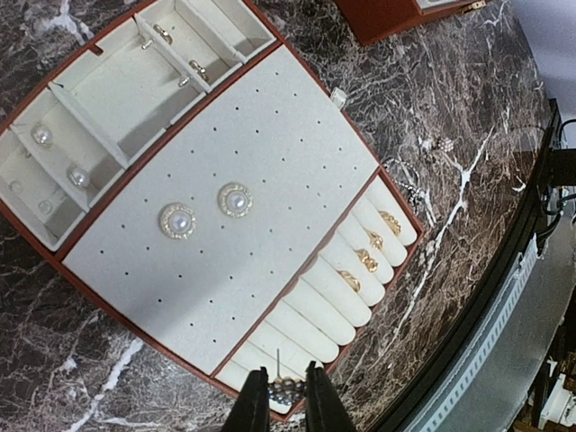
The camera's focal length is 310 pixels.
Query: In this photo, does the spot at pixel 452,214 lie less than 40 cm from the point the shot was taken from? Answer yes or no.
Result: Yes
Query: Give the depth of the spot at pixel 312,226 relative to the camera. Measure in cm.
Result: 15.6 cm
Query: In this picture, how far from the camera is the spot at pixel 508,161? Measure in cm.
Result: 30.7 cm
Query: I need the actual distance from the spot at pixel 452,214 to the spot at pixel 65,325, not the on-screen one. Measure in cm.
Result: 29.6 cm
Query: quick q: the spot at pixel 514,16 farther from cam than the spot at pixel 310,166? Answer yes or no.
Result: Yes
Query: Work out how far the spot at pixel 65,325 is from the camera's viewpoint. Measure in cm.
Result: 12.4 cm
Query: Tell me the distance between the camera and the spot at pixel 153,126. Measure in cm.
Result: 13.3 cm
